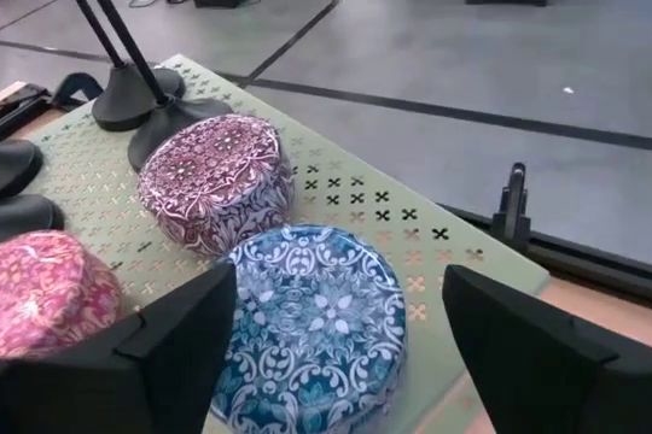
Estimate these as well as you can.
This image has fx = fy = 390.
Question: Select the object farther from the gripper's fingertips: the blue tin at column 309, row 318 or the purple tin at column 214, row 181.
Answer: purple tin

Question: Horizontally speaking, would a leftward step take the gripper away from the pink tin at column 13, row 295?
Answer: No

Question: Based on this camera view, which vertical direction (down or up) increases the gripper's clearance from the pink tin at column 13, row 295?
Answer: up

